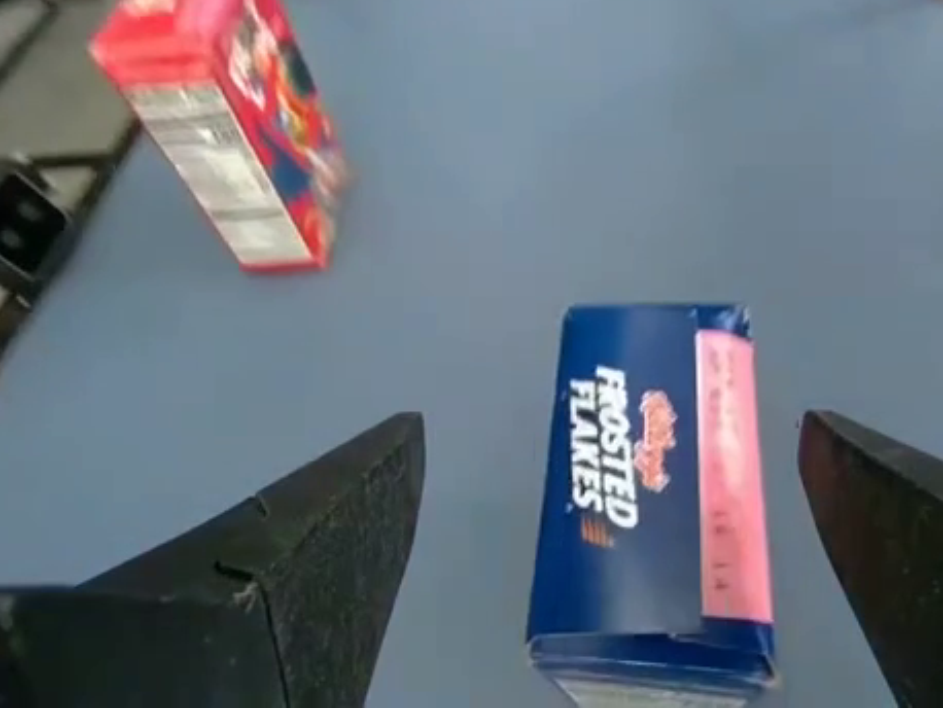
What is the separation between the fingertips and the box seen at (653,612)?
Something like 27mm.

